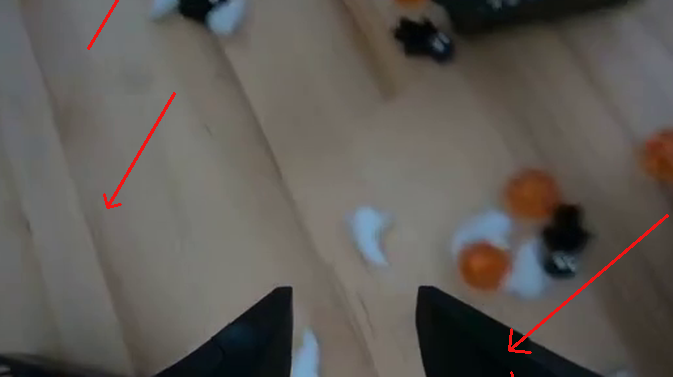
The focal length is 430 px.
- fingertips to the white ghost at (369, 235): 11.7cm
